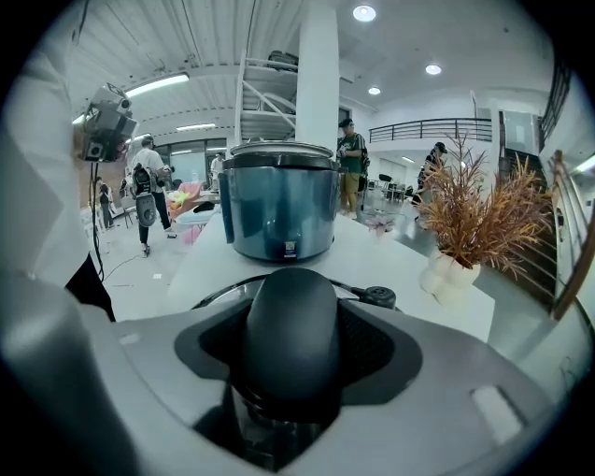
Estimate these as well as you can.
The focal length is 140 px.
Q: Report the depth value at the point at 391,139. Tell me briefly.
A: Roughly 4.92 m from the viewpoint.
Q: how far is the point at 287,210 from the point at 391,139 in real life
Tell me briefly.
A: About 7.77 m apart.
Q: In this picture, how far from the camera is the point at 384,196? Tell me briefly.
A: 4.85 m.
